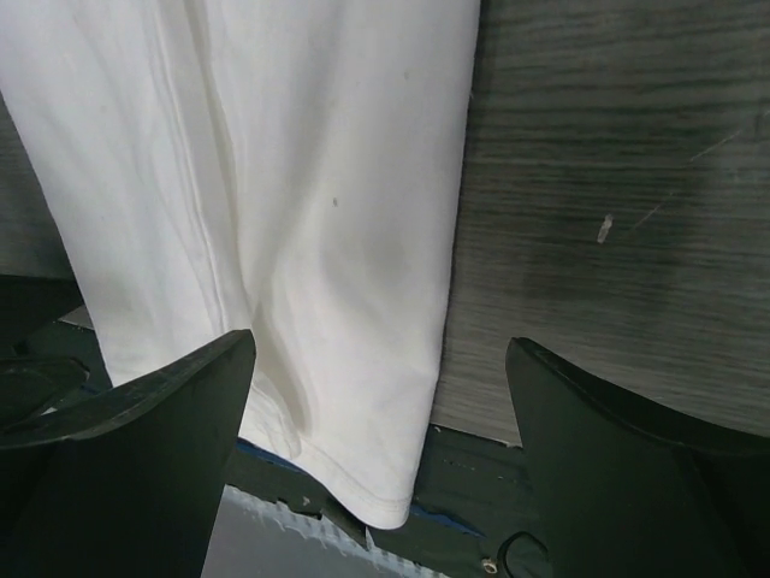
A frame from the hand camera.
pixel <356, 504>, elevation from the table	0.7 inches
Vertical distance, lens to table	5.4 inches
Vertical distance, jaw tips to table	1.3 inches
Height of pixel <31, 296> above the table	0.9 inches
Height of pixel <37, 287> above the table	0.7 inches
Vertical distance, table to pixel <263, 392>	0.7 inches
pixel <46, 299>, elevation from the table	0.7 inches
